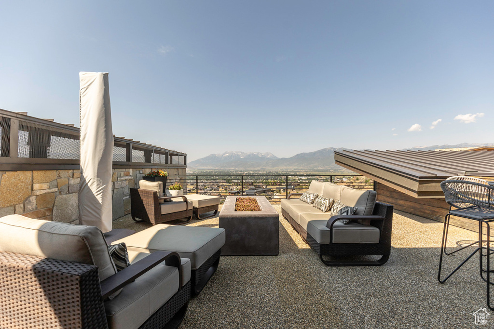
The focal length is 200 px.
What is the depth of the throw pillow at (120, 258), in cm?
118.7
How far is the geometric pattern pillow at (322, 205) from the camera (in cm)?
348.2
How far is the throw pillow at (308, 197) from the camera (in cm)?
412.5
